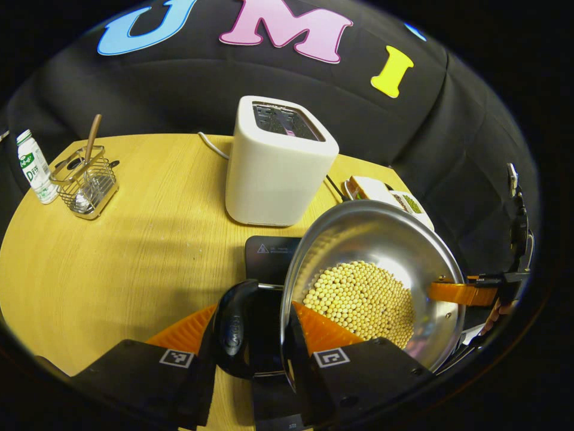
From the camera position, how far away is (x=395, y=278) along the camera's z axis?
236mm

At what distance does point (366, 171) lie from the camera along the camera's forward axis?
1.799ft

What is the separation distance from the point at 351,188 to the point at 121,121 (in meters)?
0.740

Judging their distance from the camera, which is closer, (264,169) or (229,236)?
(264,169)

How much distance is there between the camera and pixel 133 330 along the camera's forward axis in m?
0.134

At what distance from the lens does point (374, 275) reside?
0.227 meters

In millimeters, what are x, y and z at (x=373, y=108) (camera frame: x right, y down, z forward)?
(355, -464, 584)

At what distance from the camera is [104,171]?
8.11 inches

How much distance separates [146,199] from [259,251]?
0.761 ft

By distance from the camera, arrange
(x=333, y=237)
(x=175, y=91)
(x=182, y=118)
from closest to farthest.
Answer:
(x=333, y=237) → (x=175, y=91) → (x=182, y=118)

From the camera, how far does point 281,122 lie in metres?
0.269

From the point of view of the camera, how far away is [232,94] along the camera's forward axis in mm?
466

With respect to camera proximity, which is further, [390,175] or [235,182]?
[390,175]

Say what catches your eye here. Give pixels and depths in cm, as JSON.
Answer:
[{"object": "pot", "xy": [374, 281], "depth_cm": 22.0}, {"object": "black cooktop", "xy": [271, 256], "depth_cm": 22.0}]

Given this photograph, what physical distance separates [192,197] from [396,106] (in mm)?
840

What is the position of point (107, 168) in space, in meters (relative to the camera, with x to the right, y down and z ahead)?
(-0.298, -0.096, 0.213)

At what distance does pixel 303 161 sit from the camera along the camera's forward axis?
0.212m

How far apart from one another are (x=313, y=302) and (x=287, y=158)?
17.3 centimetres
